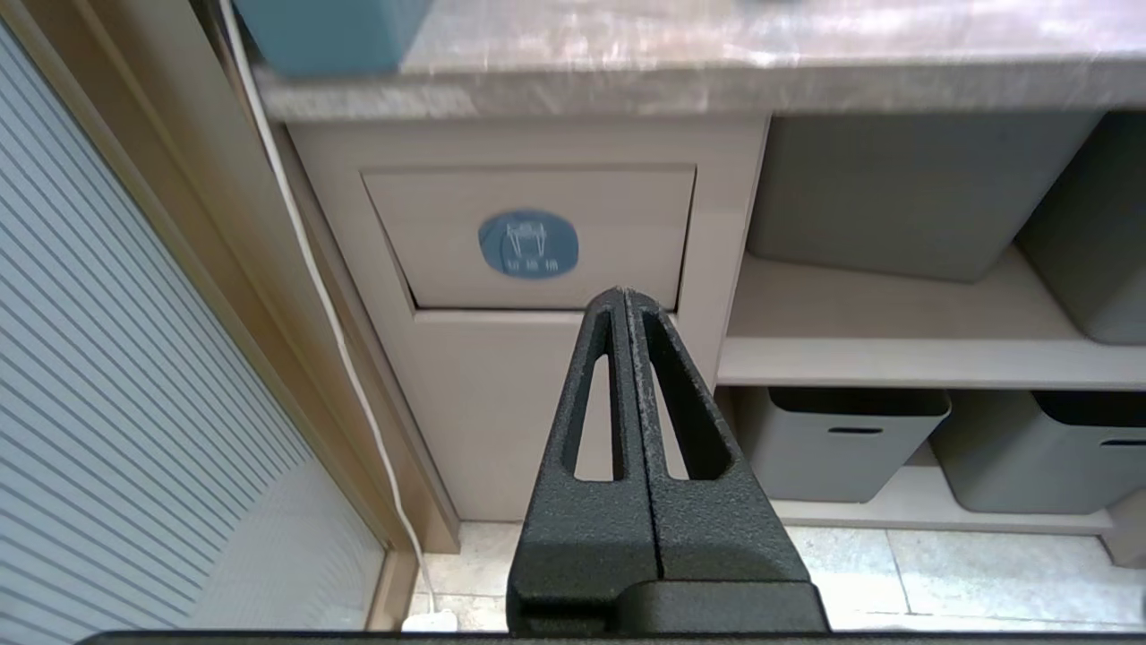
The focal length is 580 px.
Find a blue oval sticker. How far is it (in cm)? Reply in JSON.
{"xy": [527, 244], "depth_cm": 59.7}
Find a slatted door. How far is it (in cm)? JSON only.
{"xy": [116, 403], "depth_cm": 43.6}
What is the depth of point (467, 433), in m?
0.863
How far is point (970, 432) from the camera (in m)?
0.987
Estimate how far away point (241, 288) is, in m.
0.540
